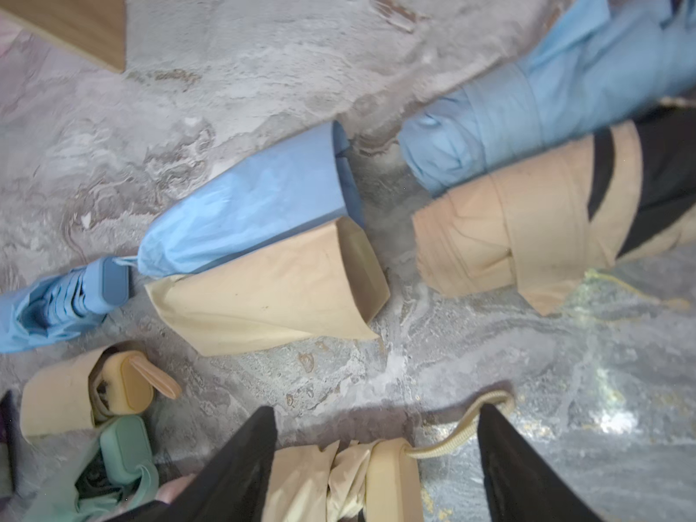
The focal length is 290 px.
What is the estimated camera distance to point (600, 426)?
147mm

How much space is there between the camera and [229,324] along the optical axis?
0.225 metres

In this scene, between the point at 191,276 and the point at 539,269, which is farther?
the point at 191,276

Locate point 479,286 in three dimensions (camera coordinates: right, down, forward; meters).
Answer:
(0.069, 0.012, 0.147)

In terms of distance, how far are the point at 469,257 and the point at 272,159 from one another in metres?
0.141

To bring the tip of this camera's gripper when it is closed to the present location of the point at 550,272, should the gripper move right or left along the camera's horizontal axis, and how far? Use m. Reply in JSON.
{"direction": "right", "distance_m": 0.087}

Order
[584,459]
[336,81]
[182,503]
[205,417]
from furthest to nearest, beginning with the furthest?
[205,417]
[336,81]
[584,459]
[182,503]

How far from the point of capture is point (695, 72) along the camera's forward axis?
0.349 ft

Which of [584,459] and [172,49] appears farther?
[172,49]

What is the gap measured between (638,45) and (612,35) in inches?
0.44

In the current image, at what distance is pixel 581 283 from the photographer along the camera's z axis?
0.152m

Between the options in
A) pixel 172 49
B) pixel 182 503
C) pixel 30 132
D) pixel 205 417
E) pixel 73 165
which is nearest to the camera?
pixel 182 503

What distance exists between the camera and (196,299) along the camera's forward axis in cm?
22.0

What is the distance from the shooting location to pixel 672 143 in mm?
98

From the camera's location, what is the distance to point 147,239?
227 mm

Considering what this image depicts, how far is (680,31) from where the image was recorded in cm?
10.3

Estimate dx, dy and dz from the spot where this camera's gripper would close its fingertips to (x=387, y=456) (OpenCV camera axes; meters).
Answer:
(0.015, 0.057, 0.074)

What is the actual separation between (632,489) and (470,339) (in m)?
0.102

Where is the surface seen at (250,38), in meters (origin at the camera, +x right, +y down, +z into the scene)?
(-0.085, -0.184, 0.264)

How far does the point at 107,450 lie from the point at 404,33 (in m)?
0.413

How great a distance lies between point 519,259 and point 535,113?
63 mm

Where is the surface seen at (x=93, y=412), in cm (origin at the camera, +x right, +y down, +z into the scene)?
(-23.2, 12.9, 29.1)

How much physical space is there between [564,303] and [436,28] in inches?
7.16

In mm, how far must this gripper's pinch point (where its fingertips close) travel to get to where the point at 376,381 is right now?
116

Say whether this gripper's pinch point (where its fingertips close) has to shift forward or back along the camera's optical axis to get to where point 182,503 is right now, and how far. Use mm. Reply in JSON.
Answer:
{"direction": "back", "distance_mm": 32}

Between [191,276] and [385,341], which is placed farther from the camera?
[191,276]

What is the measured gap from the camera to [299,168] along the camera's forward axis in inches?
7.51
